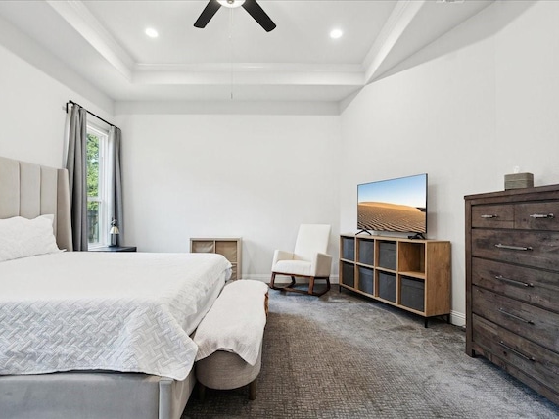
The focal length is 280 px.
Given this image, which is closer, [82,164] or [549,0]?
[549,0]

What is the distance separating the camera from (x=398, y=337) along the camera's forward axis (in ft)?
8.02

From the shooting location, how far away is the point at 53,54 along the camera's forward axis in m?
2.97

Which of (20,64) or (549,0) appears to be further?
(20,64)

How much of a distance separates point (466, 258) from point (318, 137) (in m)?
2.89

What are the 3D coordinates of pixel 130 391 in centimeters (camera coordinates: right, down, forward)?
(-62, 75, 115)

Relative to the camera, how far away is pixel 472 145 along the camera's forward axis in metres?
2.68

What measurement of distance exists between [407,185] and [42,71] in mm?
4008

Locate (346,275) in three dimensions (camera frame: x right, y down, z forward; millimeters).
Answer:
(865, 862, 3707)

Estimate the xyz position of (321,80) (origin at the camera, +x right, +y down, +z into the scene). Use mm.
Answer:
(576, -1770, 3904)

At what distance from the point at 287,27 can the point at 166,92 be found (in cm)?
201

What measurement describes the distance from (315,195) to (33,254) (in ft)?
11.3

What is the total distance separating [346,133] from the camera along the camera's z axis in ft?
14.3

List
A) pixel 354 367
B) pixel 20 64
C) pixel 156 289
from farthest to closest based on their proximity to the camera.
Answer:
pixel 20 64, pixel 354 367, pixel 156 289

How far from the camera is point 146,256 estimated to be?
241 centimetres

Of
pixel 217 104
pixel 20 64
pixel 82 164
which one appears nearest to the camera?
pixel 20 64

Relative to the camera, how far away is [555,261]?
153 centimetres

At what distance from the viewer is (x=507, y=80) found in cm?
238

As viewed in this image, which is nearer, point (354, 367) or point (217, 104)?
point (354, 367)

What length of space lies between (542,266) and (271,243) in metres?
3.24

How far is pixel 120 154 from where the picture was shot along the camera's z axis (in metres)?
4.28

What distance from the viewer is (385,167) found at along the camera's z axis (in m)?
3.66

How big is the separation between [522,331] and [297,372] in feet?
4.42
